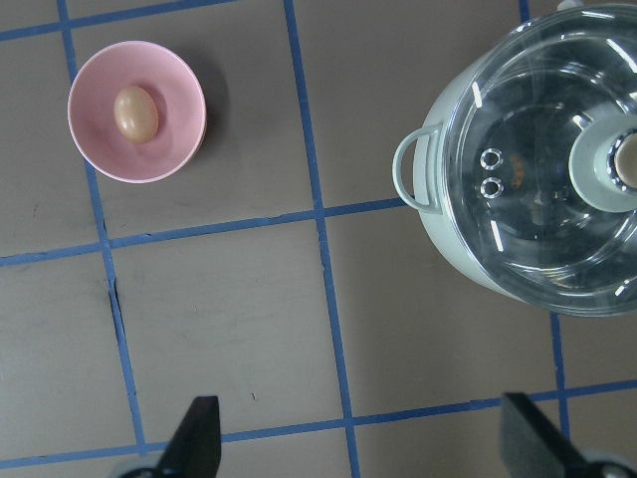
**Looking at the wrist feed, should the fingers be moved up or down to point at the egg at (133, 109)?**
up

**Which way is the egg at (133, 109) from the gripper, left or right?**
left

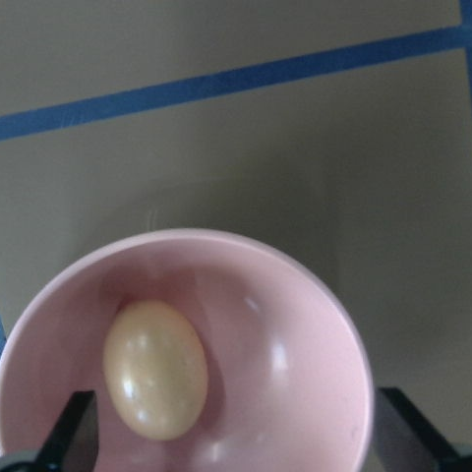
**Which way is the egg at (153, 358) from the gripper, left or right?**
left

